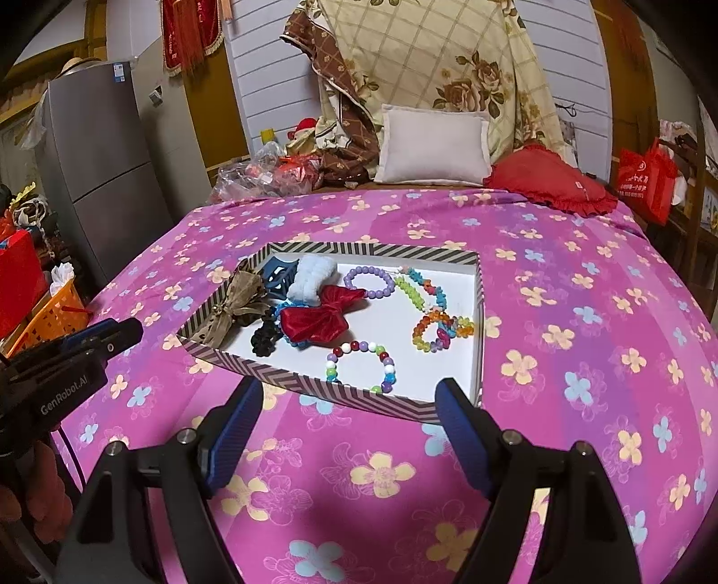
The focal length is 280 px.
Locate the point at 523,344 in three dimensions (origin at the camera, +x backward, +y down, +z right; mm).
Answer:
(-244, 38, 187)

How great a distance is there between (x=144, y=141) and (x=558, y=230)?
1.789m

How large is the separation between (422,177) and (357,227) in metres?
0.490

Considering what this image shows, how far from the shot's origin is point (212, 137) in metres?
1.154

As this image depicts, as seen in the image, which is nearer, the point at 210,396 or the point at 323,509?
the point at 323,509

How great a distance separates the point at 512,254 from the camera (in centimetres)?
37.2

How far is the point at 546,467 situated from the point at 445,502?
0.423ft

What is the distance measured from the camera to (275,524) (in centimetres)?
15.4

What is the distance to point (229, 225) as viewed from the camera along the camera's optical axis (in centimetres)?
70.4

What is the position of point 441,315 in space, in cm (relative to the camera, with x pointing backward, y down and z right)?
(-28.3, 0.8, 10.3)

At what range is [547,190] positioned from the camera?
0.519m

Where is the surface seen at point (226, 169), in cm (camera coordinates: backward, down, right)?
(-85.9, -51.5, -44.5)

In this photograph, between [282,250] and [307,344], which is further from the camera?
[282,250]

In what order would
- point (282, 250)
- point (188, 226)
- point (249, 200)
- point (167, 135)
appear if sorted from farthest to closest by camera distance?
point (167, 135)
point (249, 200)
point (188, 226)
point (282, 250)

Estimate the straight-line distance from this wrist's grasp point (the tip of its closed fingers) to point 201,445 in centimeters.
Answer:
7.6

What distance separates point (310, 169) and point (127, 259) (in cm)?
103.2

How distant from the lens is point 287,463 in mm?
195

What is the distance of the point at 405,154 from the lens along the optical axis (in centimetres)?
82.8

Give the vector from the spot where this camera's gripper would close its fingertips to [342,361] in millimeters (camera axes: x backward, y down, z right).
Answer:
(-142, 17, -5)

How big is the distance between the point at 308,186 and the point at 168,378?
758 millimetres

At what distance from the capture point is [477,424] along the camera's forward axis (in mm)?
80

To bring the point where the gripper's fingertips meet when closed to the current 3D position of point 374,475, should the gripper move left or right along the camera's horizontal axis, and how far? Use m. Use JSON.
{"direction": "right", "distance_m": 0.020}

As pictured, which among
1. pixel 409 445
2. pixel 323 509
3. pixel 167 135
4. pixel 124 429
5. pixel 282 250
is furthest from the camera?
pixel 167 135

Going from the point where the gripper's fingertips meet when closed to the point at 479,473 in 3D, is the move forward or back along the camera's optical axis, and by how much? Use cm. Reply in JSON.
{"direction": "back", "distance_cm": 6.1}

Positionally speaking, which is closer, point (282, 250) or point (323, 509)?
point (323, 509)

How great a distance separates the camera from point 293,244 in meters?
0.426

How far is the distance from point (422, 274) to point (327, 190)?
2.271ft
